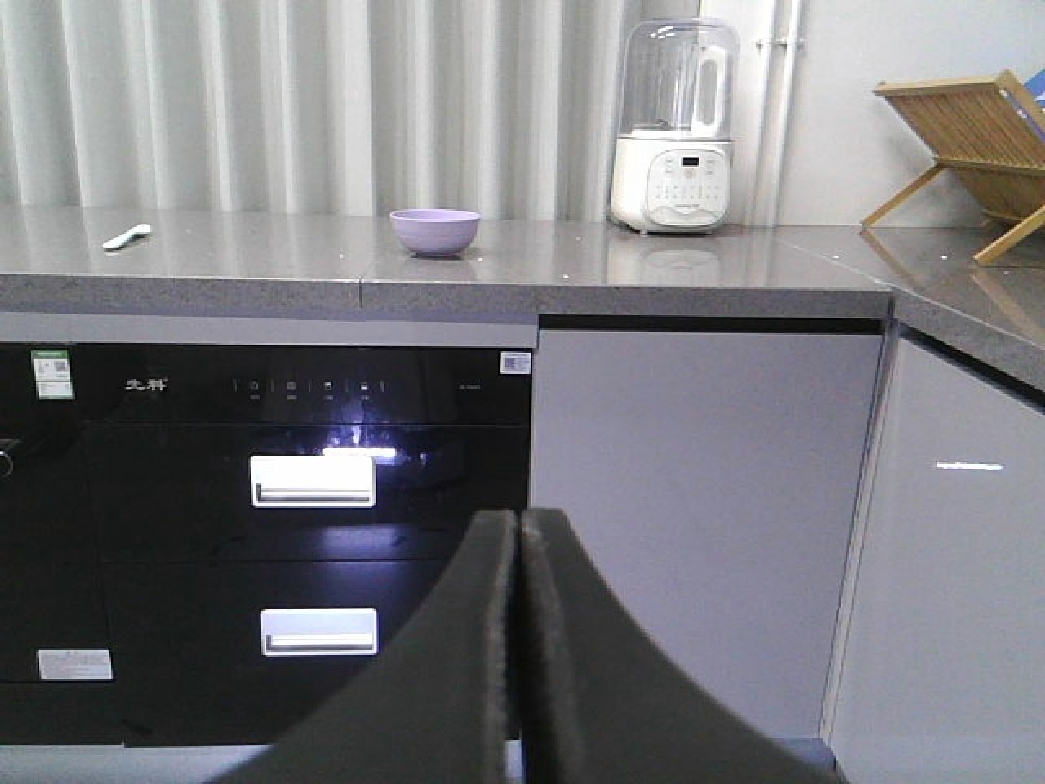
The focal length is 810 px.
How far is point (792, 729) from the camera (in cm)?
129.3
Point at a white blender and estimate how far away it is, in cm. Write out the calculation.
Location: (673, 129)
Edges: (619, 122), (728, 128)
Apparent size = √((728 - 619)² + (128 - 122)²) = 109 px
Real size ≈ 20.7 cm
Distance = focal length · real size / apparent size = 810 · 20.7 / 109 = 153.8 cm
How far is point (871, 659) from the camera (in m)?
1.151
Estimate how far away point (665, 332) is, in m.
1.062
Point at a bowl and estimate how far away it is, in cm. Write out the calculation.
Location: (436, 229)
Edges: (395, 233), (475, 233)
Apparent size = 475 - 395 = 80 px
Real size ≈ 11.8 cm
Distance = focal length · real size / apparent size = 810 · 11.8 / 80 = 119.5 cm
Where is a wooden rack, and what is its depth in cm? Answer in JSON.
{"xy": [967, 138], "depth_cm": 140.4}
